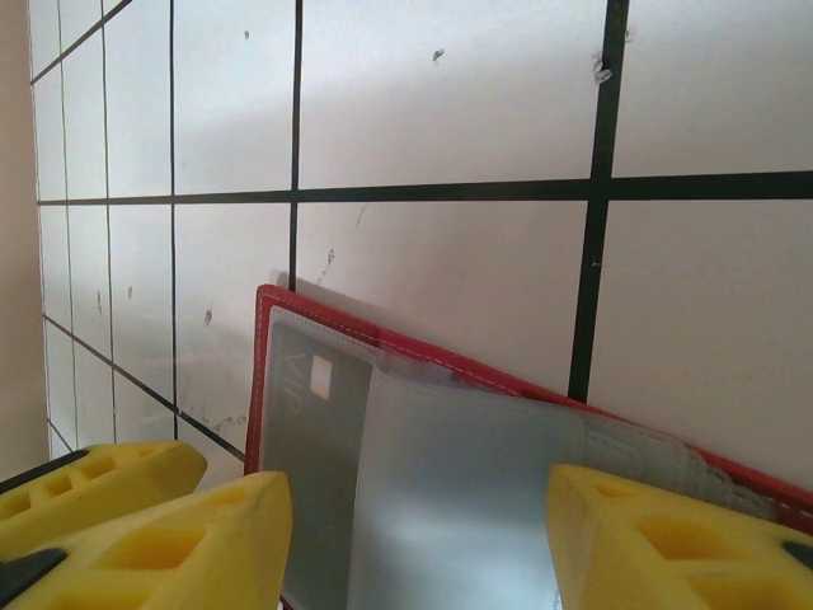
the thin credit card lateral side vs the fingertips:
left
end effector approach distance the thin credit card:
2.0in
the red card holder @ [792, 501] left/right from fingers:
2.2in to the right
